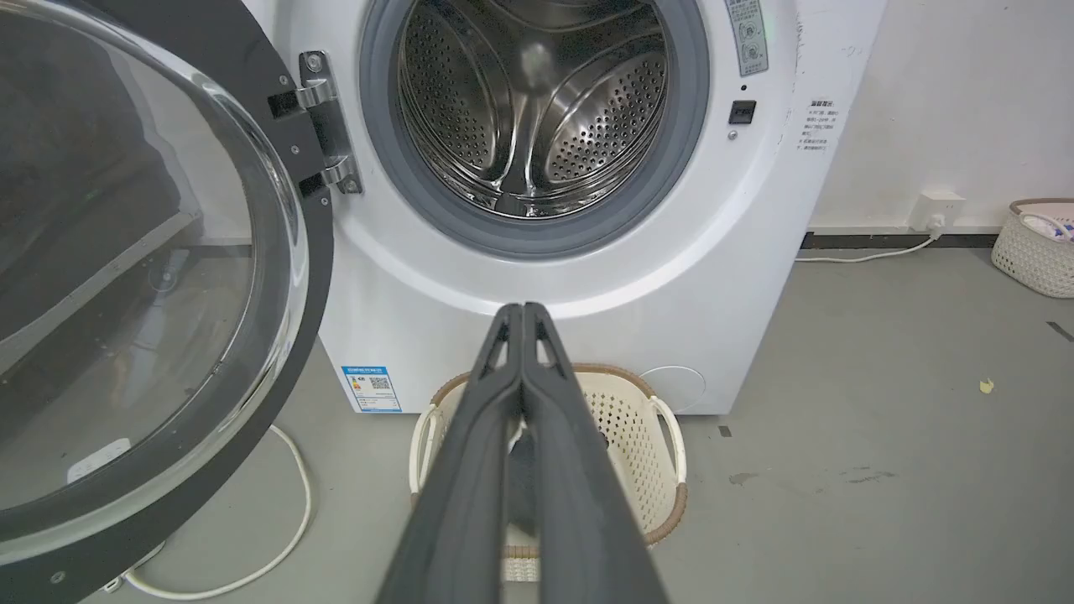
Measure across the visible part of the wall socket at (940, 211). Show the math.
Real size: about 11.5 cm
Edges: (911, 211), (961, 211)
Apparent size = 961 - 911 = 50 px
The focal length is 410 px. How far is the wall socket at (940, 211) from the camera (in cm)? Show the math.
Depth = focal length * real size / apparent size = 410 * 11.5 / 50 = 94.3 cm
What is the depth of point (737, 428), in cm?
65.5
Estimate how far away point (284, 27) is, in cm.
35.7
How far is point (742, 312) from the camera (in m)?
0.511
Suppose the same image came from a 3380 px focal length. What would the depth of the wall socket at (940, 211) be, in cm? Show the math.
Depth = focal length * real size / apparent size = 3380 * 11.5 / 50 = 777.4 cm
